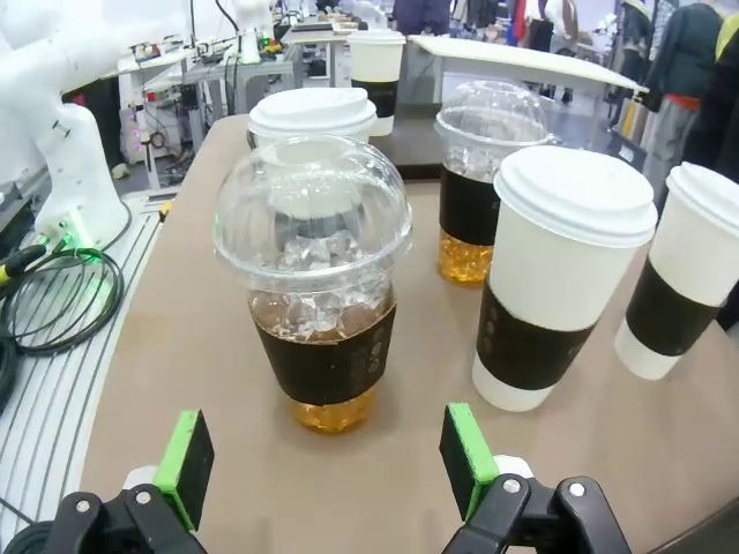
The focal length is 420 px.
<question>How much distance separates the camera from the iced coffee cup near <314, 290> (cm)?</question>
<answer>Roughly 15.7 centimetres.</answer>
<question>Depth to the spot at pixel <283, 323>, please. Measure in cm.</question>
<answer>About 18.2 centimetres.</answer>
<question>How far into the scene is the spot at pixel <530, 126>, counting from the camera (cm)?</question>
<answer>Somewhere near 27.1 centimetres.</answer>
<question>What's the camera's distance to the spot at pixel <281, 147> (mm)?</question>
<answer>The spot at pixel <281, 147> sits about 163 millimetres away.</answer>
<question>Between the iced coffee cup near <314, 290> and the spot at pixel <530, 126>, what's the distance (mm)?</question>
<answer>I'd say 213 millimetres.</answer>
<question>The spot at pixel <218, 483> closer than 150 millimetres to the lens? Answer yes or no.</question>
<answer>No.</answer>
